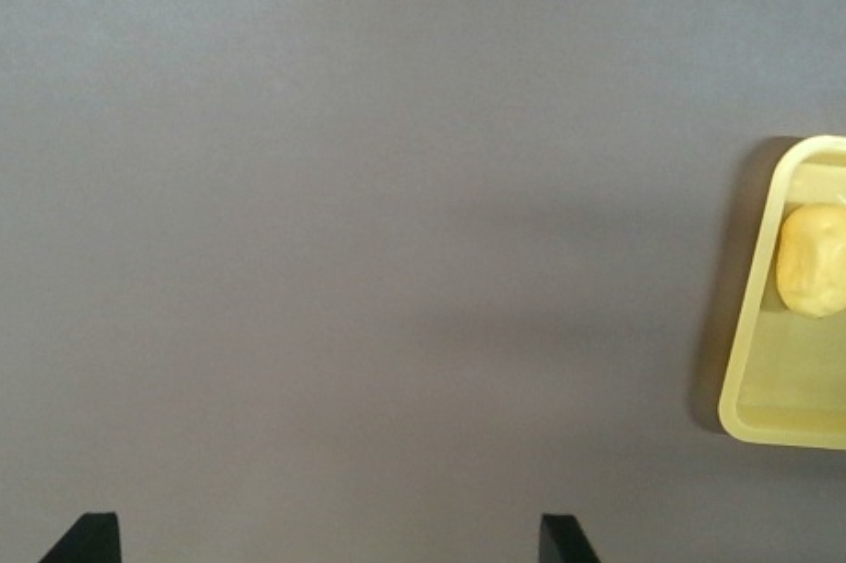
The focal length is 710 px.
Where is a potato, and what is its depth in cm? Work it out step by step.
Location: (824, 259)
Opposite edges: (813, 318), (830, 201)
Apparent size = √((830 − 813)² + (318 − 201)²) = 118 px
Physical size ≈ 9.3 cm
Distance = focal length × physical size / apparent size = 710 × 9.3 / 118 = 56.0 cm
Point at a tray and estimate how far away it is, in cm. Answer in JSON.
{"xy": [740, 395], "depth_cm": 61.9}
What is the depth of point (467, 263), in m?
0.592
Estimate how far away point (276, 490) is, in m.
0.650
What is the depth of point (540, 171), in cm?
57.1
